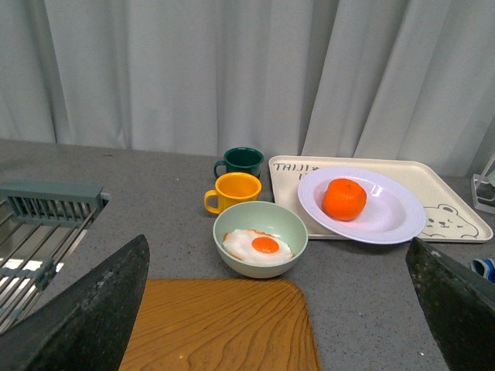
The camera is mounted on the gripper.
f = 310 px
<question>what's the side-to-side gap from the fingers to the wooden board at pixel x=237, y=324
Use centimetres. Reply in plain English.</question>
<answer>2.1 centimeters left, roughly.</answer>
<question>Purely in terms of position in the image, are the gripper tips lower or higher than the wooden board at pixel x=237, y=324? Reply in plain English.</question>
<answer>In the image, the gripper tips appear higher than the wooden board at pixel x=237, y=324.</answer>
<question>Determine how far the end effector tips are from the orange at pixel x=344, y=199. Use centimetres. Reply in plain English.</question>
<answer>I estimate 44.8 centimeters.</answer>
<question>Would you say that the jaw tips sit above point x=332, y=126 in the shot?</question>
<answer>No.</answer>
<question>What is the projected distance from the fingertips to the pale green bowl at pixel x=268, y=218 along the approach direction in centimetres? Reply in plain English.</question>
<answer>32.7 centimeters or so.</answer>
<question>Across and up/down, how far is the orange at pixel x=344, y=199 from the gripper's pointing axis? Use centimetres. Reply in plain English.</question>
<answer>Aligning the claw with the orange at pixel x=344, y=199 in the gripper's own frame takes 15.5 centimeters right and 20.7 centimeters down.</answer>
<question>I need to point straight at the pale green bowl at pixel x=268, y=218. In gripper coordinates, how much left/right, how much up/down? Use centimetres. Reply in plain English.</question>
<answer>It's 2.5 centimeters right and 22.0 centimeters down in the gripper's frame.</answer>
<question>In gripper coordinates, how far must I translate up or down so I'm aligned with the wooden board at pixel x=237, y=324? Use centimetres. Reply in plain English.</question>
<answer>The up/down move of the end effector in its own frame that lines it up with the wooden board at pixel x=237, y=324 is 25.1 centimeters down.</answer>
